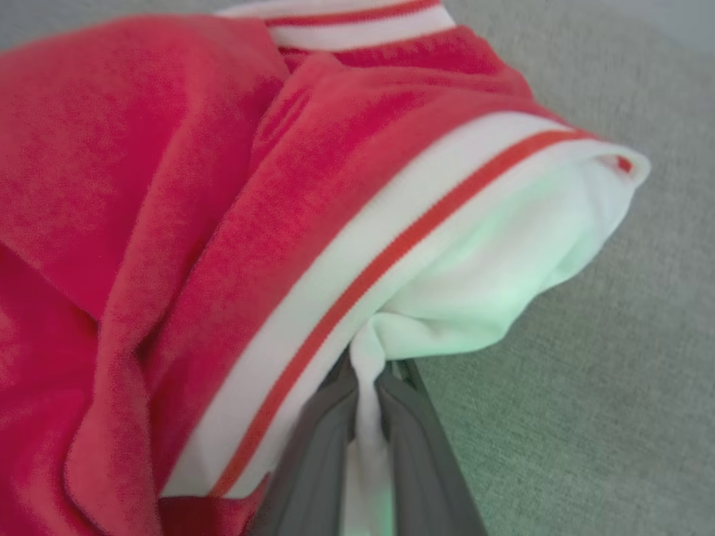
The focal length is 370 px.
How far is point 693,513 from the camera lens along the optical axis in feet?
0.373

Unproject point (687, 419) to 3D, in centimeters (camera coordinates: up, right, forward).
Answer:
(-5.0, 10.9, 11.7)

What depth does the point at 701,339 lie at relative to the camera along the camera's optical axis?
123mm

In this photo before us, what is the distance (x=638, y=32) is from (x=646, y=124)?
0.150 ft

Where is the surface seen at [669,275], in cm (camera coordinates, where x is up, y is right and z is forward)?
(-0.3, 11.0, 12.6)

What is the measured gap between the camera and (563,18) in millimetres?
150

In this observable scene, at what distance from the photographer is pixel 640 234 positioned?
0.130 meters

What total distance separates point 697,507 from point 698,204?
0.106 metres

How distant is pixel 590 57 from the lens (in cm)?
14.5

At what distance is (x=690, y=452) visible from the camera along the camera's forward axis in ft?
0.381

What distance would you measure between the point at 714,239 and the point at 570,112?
7.1cm

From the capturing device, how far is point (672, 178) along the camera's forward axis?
5.28 inches

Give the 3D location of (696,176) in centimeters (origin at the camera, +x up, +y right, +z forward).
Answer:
(3.5, 12.9, 13.5)

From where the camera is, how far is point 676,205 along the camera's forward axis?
0.132 m

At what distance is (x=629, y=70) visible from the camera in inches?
5.68
